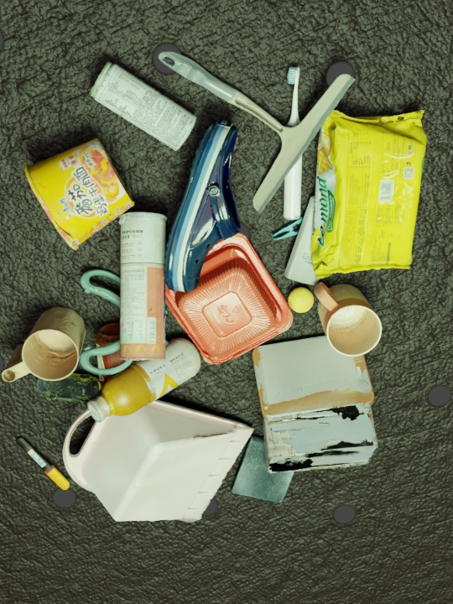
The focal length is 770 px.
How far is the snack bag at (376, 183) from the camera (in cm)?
113.0
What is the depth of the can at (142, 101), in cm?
108.8
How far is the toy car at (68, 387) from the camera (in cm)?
125.4
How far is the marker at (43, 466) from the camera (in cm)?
131.4
